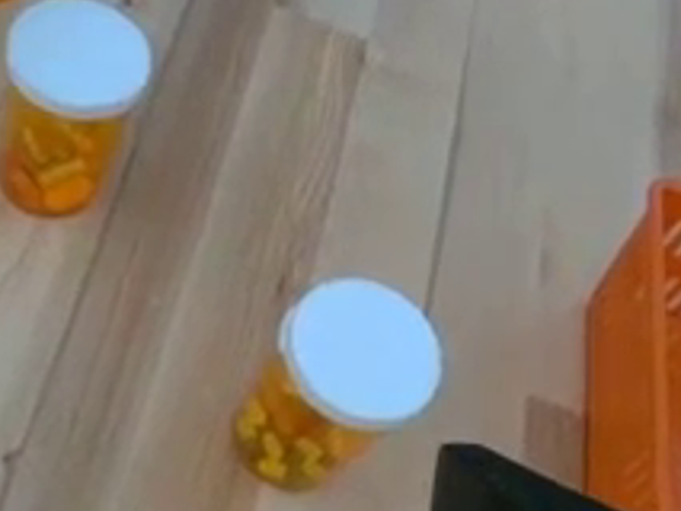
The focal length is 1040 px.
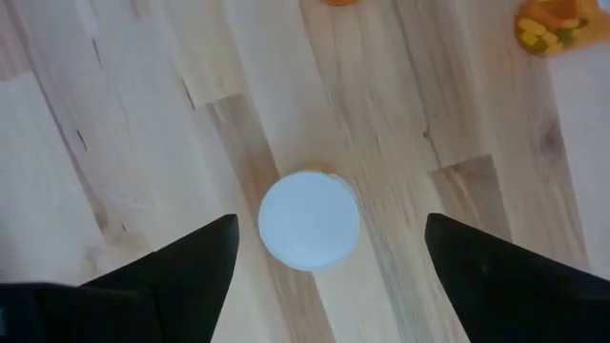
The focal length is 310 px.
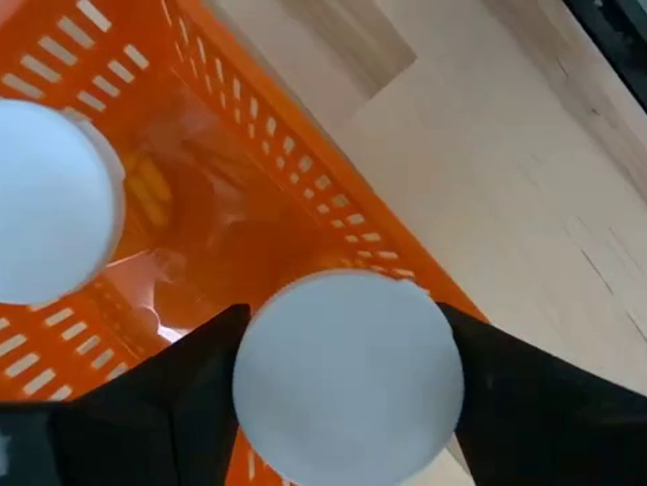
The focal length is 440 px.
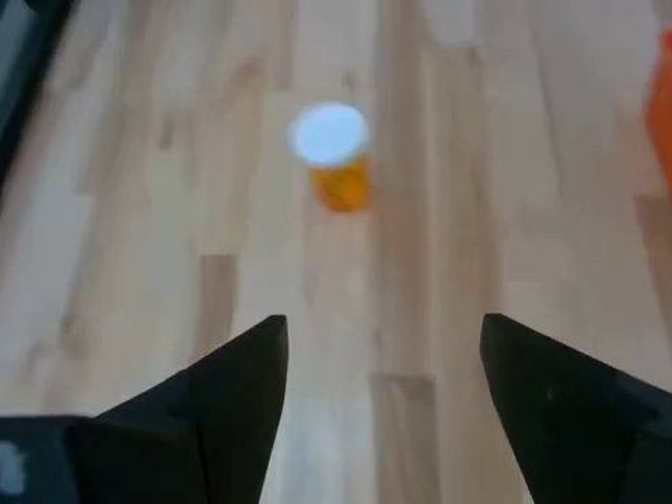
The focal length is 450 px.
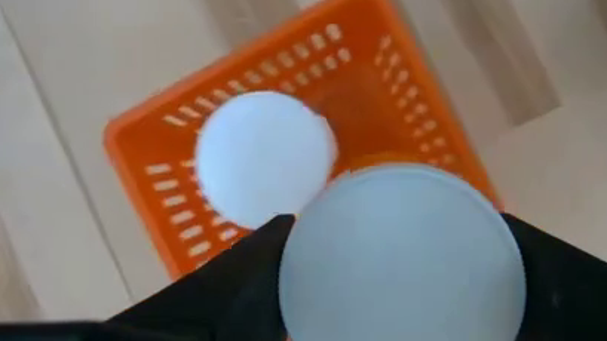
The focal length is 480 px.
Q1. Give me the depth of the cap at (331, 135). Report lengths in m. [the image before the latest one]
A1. 0.269 meters

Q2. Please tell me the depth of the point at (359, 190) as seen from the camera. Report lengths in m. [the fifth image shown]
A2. 0.084 meters

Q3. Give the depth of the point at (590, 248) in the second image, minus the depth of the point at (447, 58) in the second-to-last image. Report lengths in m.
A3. -0.163 meters

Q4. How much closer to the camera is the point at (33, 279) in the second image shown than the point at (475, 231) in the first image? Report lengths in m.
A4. 0.211 meters

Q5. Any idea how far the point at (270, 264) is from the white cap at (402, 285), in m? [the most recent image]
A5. 0.024 meters

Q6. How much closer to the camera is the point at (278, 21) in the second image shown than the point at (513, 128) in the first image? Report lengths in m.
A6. 0.282 meters

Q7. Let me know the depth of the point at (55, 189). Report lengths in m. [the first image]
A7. 0.345 meters

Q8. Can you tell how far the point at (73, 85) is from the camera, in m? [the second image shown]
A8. 0.196 meters

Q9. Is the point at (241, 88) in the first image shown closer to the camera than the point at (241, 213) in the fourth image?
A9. No

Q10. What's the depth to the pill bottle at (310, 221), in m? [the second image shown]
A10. 0.135 meters

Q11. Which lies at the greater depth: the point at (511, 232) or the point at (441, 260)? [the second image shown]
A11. The point at (511, 232)

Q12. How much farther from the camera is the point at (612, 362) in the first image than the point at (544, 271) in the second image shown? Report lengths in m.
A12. 0.323 meters

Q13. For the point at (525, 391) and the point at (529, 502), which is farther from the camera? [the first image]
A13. The point at (525, 391)

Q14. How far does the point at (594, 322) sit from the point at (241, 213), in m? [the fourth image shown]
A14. 0.245 meters

